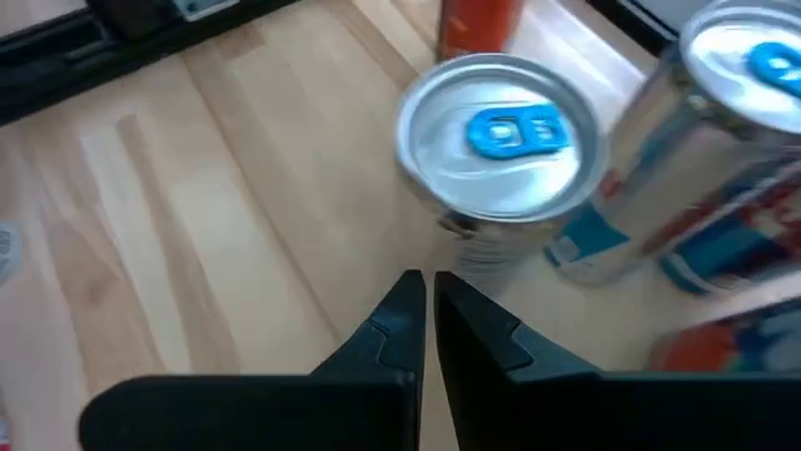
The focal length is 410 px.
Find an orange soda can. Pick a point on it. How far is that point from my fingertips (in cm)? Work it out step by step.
Where the fingertips would meet: at (437, 291), depth ~ 10.9 cm
Orange soda can: at (477, 20), depth ~ 29.9 cm
Ahead = object depth - fingertip depth = 29.9 - 10.9 = 19.0 cm
Right of the fingertips ~ 4.8 cm
Down from the fingertips ~ -16.7 cm
Straight-line distance = sqrt(ahead**2 + right**2 + down**2) = sqrt(19.0**2 + 4.8**2 + (-16.7)**2) = 25.7 cm
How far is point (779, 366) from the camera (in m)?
0.127
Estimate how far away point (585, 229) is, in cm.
18.2
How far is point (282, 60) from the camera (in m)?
0.356
